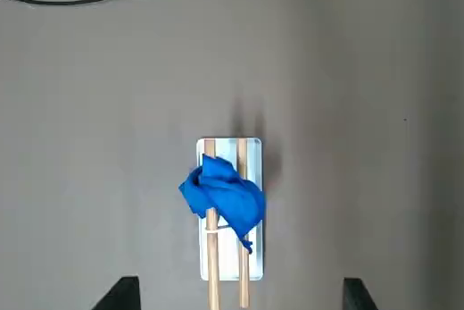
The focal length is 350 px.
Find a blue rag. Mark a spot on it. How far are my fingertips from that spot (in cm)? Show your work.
Where the fingertips would meet: at (243, 283), depth ≈ 15.6 cm
Blue rag: at (213, 186), depth ≈ 43.4 cm
Forward = object depth - fingertip depth = 43.4 - 15.6 = 27.8 cm
Right of the fingertips ≈ -5.2 cm
Down from the fingertips ≈ -3.2 cm
Total distance = √(forward² + right² + down²) = √(27.8² + (-5.2)² + (-3.2)²) = 28.5 cm
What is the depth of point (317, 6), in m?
0.559
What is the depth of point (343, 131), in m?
0.577
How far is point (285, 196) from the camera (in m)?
0.587
